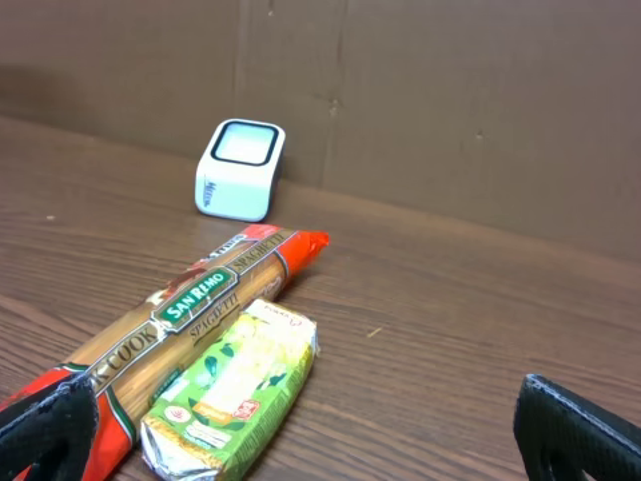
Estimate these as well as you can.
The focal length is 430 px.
Please give distance of the spot at pixel (504, 205) from the spot at pixel (415, 352).
(A) 0.305 m
(B) 0.167 m
Answer:
A
Please give distance of the spot at pixel (326, 283) from the spot at pixel (325, 154).
(A) 0.117 m
(B) 0.054 m
(C) 0.252 m
(D) 0.025 m
Answer:
C
Please give distance of the spot at pixel (186, 441) from the spot at pixel (40, 269).
(A) 0.260 m
(B) 0.170 m
Answer:
A
Tell me which of the spot at pixel (325, 154) and the spot at pixel (186, 441) is more distant from the lens.
(A) the spot at pixel (186, 441)
(B) the spot at pixel (325, 154)
Answer:
B
What's the distance from my viewpoint to the spot at pixel (415, 352)?
(A) 0.169 m
(B) 0.037 m
(C) 0.079 m
(D) 0.360 m
Answer:
D
Camera distance of the spot at pixel (40, 269)?
(A) 0.388 m
(B) 0.273 m
Answer:
A
What distance is the spot at pixel (50, 341) from the camera at?
(A) 0.177 m
(B) 0.099 m
(C) 0.055 m
(D) 0.316 m
Answer:
D
